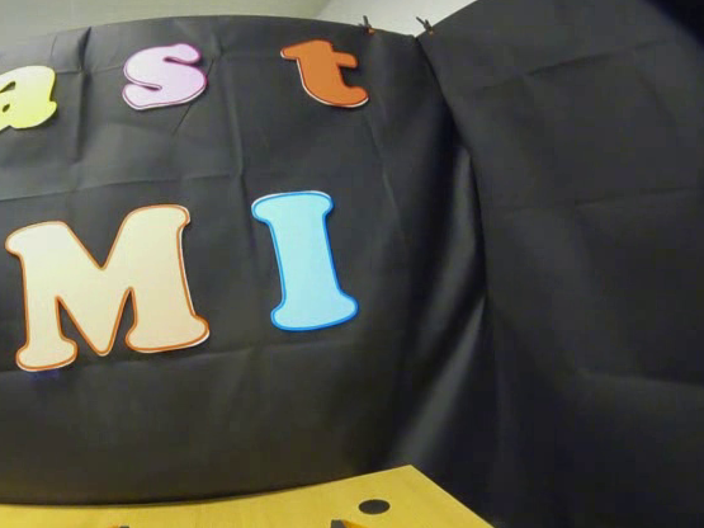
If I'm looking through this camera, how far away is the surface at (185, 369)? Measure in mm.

about 627 millimeters

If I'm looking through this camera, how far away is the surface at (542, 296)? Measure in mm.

about 804 millimeters

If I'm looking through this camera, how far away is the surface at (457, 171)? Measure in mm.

about 991 millimeters

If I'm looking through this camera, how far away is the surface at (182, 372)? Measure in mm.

about 623 millimeters

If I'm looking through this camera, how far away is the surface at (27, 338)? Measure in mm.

about 531 millimeters

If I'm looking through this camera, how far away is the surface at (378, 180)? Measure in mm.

about 889 millimeters

